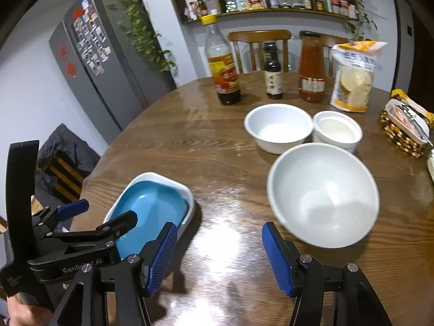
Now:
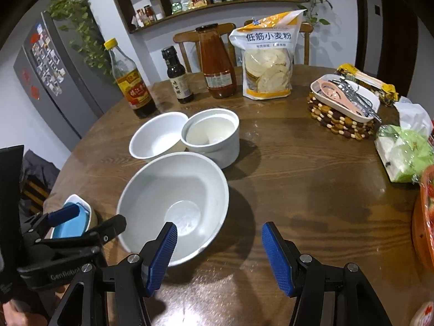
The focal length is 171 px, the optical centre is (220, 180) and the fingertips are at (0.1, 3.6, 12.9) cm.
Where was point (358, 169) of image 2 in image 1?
[413, 180]
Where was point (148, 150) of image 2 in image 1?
[257, 135]
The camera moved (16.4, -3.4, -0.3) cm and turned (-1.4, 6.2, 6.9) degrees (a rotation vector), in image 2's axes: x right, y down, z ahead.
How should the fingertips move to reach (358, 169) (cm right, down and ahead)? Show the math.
Same point in image 1: (413, 180)
Lens distortion: too large to triangulate
Estimated depth: about 20.8 cm
Right of the camera: about 22.1 cm
Down from the camera: about -1.8 cm
From the fingertips = (right, down, depth) - fingertips = (22.1, -1.8, 20.8) - (0.1, 3.6, 12.9) = (22.0, -5.4, 7.9) cm
If I closed now, would that point be between the fingertips? no
